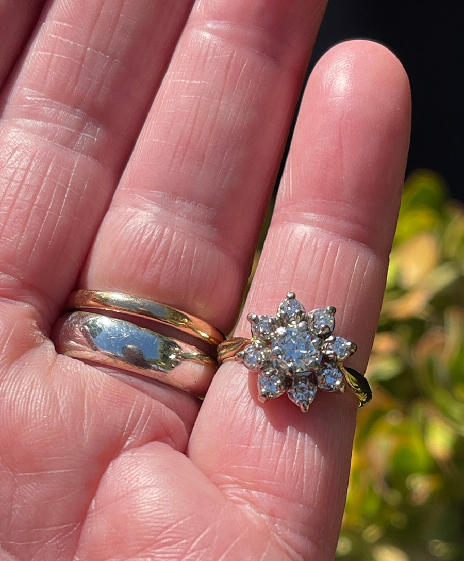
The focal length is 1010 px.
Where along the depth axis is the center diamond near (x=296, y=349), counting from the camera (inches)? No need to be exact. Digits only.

5

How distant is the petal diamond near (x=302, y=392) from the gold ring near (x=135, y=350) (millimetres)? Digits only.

21

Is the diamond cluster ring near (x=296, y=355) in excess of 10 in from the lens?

No.

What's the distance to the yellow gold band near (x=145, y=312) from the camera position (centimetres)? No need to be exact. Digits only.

13

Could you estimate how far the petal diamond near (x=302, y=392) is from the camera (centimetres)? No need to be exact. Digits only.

12

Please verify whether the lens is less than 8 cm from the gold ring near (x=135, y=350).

No.

